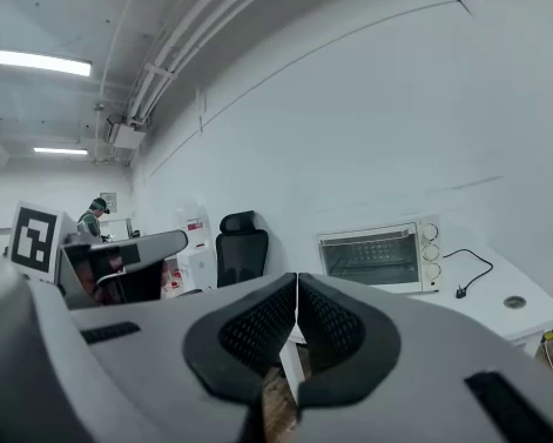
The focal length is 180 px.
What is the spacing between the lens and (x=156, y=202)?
2904 mm

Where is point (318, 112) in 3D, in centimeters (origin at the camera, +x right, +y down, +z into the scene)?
(24.7, -66.0, 92.0)

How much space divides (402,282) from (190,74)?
3.112 m

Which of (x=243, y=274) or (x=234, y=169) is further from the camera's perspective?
(x=234, y=169)

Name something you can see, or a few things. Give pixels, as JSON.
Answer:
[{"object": "toaster oven", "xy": [382, 255]}]

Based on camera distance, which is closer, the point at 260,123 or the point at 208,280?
the point at 260,123

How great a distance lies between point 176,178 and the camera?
7.305ft

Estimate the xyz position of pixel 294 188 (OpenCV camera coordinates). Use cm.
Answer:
(11.2, -21.1, 111.7)

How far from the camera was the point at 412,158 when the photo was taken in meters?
0.665

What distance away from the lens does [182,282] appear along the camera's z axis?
181.2 centimetres

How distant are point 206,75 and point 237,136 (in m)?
1.163

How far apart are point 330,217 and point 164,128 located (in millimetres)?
3012

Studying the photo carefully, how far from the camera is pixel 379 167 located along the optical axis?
2.541 ft

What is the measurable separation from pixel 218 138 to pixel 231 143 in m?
0.225

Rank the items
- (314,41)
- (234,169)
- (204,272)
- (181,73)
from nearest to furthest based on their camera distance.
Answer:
1. (314,41)
2. (234,169)
3. (204,272)
4. (181,73)

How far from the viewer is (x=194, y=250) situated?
1.695 meters

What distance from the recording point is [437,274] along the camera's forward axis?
1.333ft

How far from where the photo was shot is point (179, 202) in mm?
2252
